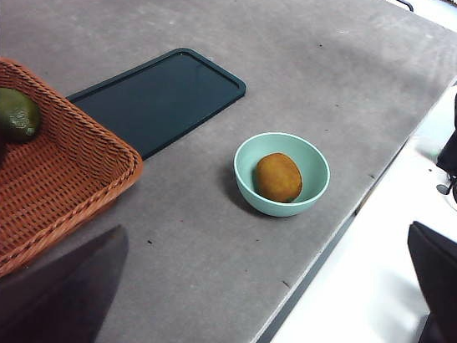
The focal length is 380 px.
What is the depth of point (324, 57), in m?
0.770
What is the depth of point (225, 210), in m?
0.473
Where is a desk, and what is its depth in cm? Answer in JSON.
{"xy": [330, 50], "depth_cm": 79.3}
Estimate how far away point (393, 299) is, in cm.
42.3
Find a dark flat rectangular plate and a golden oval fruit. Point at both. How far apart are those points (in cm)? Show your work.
Dark flat rectangular plate: at (155, 96), depth ≈ 59.6 cm
Golden oval fruit: at (278, 177), depth ≈ 46.8 cm
Offset in the image plane ≈ 22.2 cm
Depth offset = 59.6 − 46.8 = 12.8 cm
Distance = √(offset in the image plane² + depth offset²) = √(22.2² + 12.8²) = 25.6 cm
